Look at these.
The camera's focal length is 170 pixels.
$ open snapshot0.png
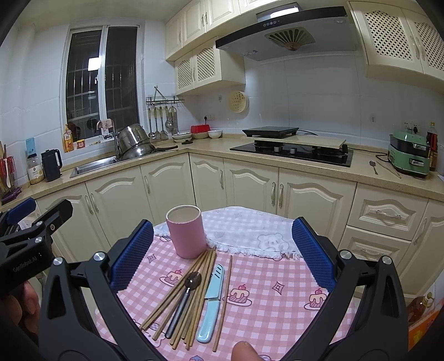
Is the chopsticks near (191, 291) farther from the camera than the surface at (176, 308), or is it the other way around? The chopsticks near (191, 291)
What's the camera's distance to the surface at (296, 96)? 1182 millimeters
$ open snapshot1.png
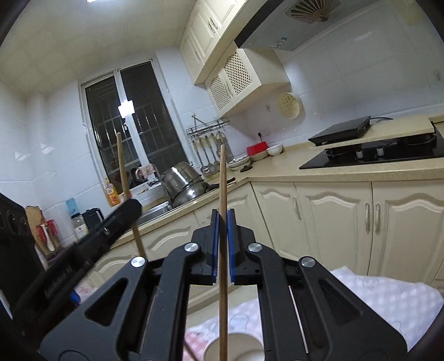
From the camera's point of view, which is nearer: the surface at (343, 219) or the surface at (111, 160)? The surface at (343, 219)
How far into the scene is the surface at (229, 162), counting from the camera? 1691 millimeters
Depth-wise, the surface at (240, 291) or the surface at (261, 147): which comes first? The surface at (240, 291)
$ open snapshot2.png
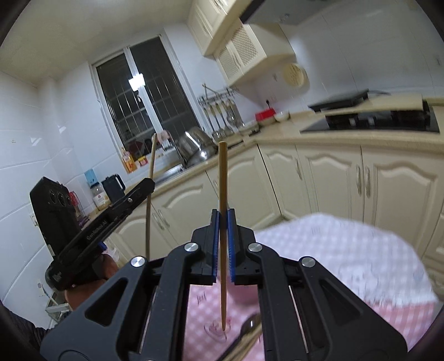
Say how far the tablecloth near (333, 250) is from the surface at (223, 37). 1700 millimeters
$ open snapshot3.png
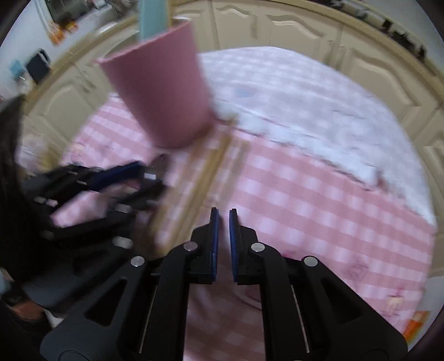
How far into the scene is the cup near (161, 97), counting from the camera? 115 millimeters
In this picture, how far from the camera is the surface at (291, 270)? 66 millimeters
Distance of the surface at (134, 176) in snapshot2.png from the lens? 1516 millimeters
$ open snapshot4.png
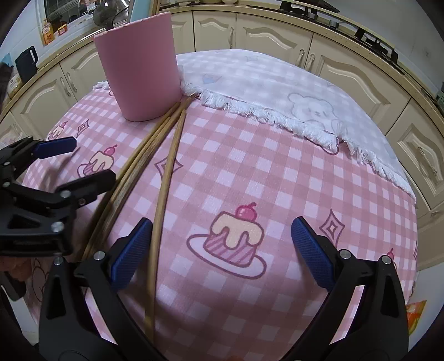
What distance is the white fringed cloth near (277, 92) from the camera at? 199 millimeters
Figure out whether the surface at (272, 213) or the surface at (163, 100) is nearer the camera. The surface at (272, 213)
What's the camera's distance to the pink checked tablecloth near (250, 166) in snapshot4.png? 140 millimeters
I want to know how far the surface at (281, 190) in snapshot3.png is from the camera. 137 millimeters
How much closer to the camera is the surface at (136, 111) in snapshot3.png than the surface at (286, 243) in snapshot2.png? 227 millimeters
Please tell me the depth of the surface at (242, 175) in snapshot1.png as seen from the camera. 1265 millimeters
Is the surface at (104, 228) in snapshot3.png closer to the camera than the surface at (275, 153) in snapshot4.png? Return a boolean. True
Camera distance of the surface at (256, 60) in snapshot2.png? 1092 millimeters
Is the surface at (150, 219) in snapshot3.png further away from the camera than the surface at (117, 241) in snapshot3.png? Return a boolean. True
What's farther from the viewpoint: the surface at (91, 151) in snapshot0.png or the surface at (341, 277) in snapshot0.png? The surface at (91, 151) in snapshot0.png
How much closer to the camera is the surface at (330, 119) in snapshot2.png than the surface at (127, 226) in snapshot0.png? 336 millimeters
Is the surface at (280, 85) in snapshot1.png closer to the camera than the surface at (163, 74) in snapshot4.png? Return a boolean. False
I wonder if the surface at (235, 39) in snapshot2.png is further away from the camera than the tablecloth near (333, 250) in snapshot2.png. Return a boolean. True
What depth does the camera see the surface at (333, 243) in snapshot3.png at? 110 millimeters
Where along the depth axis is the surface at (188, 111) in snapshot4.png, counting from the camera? 178 millimeters
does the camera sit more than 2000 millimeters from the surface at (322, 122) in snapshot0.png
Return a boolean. False
